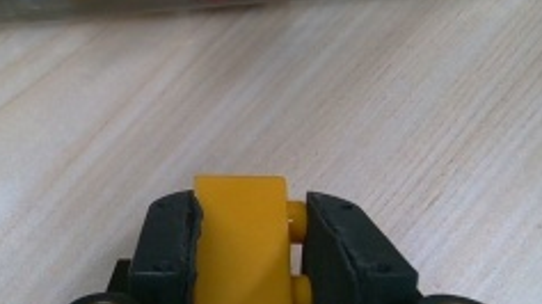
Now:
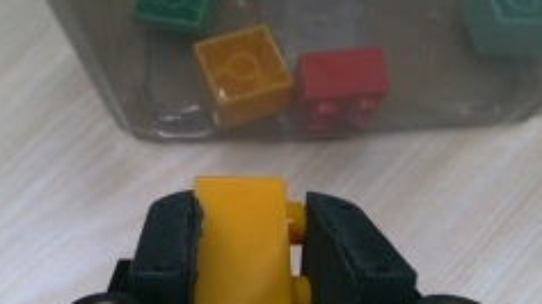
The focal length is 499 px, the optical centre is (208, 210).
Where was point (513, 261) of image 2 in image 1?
[496, 173]
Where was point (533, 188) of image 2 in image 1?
[524, 70]
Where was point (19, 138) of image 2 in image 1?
out of view
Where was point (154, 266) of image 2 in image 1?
on the gripper
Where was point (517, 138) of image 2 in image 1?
[503, 2]
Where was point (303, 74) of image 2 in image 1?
out of view
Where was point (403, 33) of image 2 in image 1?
out of view
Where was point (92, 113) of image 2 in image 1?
out of view
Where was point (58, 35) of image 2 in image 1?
out of view
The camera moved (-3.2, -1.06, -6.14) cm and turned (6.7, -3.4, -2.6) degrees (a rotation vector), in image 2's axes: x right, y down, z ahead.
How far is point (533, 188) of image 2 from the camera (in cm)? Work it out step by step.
In image 1: (524, 70)
Lens distortion: small
Corrected for the turn = (524, 70) rotated by (-6.7, 3.4, 2.6) degrees = (564, 142)
Disparity in y = 142 - 188 = -46 px
Pixels from centre = 142 - 210 = -68 px
Depth = (focal length * move down - pixels from centre * move ahead) / disparity = (499 * (-1.06) - (-68) * (-6.14)) / (-46) = (-528.94 - 417.52) / (-46) = -946.46 / (-46) = 20.6 cm
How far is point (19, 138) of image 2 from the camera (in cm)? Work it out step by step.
In image 1: out of view, so can't triangulate
Estimated depth ~ 22.5 cm
